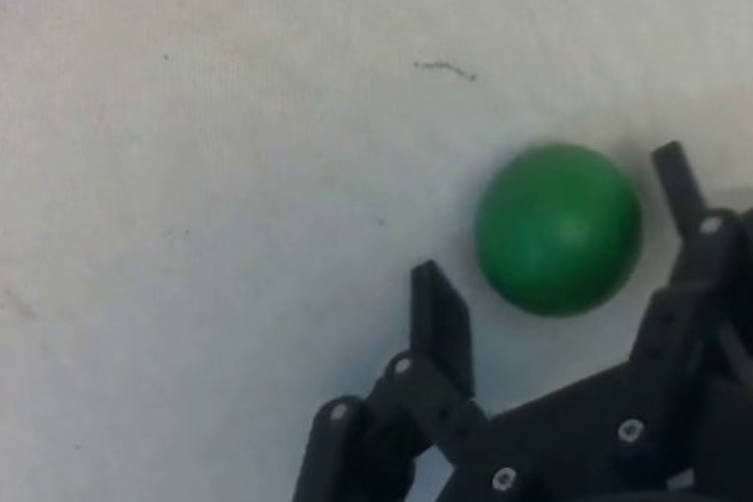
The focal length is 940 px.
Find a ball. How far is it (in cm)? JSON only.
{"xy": [557, 228], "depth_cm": 23.5}
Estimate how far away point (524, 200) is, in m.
0.238
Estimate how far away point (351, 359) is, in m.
0.290
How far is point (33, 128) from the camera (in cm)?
23.2
